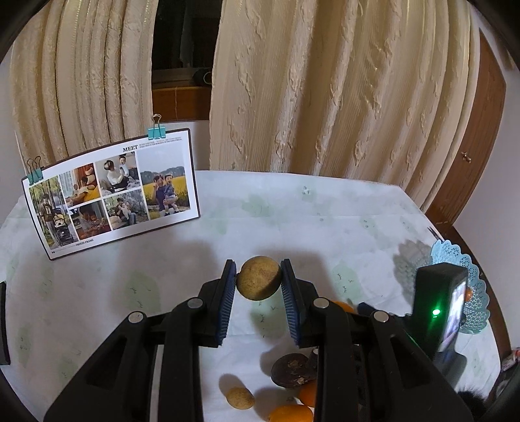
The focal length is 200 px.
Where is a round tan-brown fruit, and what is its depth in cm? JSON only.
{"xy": [259, 278], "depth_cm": 10.8}
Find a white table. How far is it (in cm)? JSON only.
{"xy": [292, 221], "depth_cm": 34.0}
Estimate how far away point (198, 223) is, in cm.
30.7
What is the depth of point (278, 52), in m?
0.385
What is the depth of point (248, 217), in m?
0.332
